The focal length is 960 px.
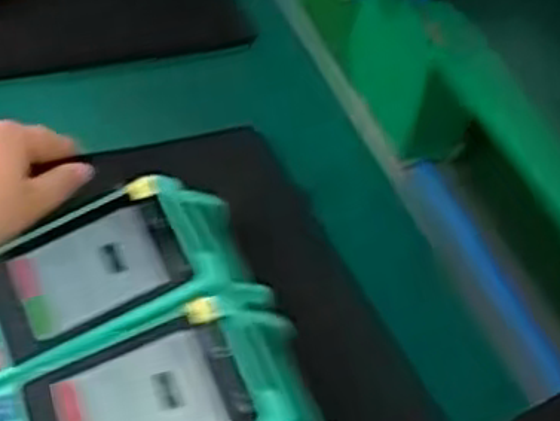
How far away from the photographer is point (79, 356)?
1.423 feet

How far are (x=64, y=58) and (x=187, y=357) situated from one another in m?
0.31

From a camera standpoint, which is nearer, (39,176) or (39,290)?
(39,290)

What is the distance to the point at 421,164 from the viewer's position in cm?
62.5

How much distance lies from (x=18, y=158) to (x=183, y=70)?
0.19 m

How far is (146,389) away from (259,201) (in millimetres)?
173

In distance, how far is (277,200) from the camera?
22.74 inches

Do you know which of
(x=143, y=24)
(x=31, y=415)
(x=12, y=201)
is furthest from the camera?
(x=143, y=24)

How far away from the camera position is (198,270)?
450 millimetres

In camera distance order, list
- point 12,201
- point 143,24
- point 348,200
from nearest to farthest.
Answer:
point 12,201
point 348,200
point 143,24

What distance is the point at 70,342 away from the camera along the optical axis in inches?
17.21

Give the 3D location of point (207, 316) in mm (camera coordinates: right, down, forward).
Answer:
(-33, 48, 435)

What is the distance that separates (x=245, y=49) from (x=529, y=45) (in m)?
0.18

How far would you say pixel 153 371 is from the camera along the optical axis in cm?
42.4

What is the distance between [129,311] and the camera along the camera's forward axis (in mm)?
443

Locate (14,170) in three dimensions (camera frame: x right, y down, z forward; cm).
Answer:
(-14.2, -2.1, 50.7)

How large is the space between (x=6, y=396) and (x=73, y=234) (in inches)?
3.56

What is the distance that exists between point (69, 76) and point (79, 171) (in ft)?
0.42

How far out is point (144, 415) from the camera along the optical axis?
41.2cm

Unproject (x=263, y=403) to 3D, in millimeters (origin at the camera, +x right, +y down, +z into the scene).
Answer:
(-7, 82, 404)

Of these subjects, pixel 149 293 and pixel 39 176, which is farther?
pixel 39 176

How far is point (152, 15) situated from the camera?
68.4 centimetres
